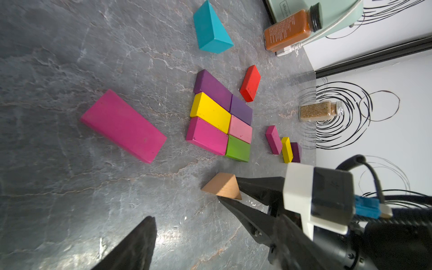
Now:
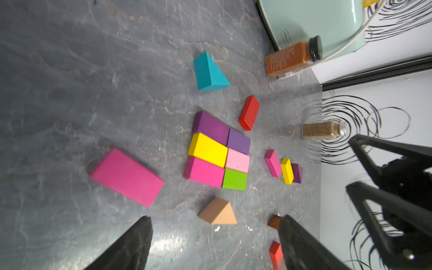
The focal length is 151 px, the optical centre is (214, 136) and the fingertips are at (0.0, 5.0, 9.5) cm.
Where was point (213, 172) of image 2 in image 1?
[217, 137]
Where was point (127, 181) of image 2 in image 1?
[124, 130]
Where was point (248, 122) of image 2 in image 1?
[250, 92]
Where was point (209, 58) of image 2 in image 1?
[211, 9]
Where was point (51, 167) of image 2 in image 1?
[32, 102]
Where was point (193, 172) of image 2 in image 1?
[196, 133]
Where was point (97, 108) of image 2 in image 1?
[87, 44]
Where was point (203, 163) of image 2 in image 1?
[207, 125]
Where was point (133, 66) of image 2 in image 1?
[128, 6]
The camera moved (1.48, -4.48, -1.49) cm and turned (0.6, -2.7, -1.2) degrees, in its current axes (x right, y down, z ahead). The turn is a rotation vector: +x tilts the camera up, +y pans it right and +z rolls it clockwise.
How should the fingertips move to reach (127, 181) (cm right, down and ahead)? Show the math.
In image 1: (124, 130)
Lens distortion: small
With the camera's turn undone = (124, 130) rotated by (-0.6, 2.7, 1.2) degrees = (134, 130)
Disparity in y = 130 - 181 = -51 px
Pixels from centre = 130 - 136 = -6 px
Depth = (focal length * move down - pixels from centre * move ahead) / disparity = (151 * (-4.48) - (-6) * (-1.49)) / (-51) = (-676.48 - 8.94) / (-51) = -685.42 / (-51) = 13.4 cm
Right of the camera ≈ -7.7 cm
Down from the camera ≈ 3.7 cm
From the fingertips = (right, down, depth) - fingertips = (-7.7, 3.7, 13.4) - (0.0, 5.0, 9.5) = (-7.7, -1.3, 3.9) cm
Is that point where the fingertips would close? no
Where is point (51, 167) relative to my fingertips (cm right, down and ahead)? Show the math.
In image 1: (32, 102)
Lens distortion: small
With the camera's turn undone = (32, 102) rotated by (-0.6, 2.7, 1.2) degrees = (50, 102)
Disparity in y = 102 - 167 = -65 px
Pixels from centre = 102 - 136 = -34 px
Depth = (focal length * move down - pixels from centre * move ahead) / disparity = (151 * (-4.48) - (-34) * (-1.49)) / (-65) = (-676.48 - 50.66) / (-65) = -727.14 / (-65) = 11.2 cm
Right of the camera ≈ -12.1 cm
Down from the camera ≈ 2.1 cm
From the fingertips = (right, down, depth) - fingertips = (-12.1, 2.1, 11.2) - (0.0, 5.0, 9.5) = (-12.1, -2.9, 1.7) cm
Is that point where the fingertips would close? no
